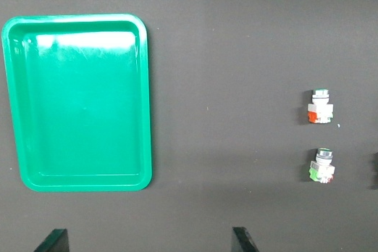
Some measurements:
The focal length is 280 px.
Gripper needs to go left or right to reach the green tray at <79, 108>?
To bring the tool in line with the green tray at <79, 108>, nudge it left.
Moving forward 70 centimetres along where it's aimed, does the hand stay short of the green tray at <79, 108>? Write 1 for yes and 0 for no.
0
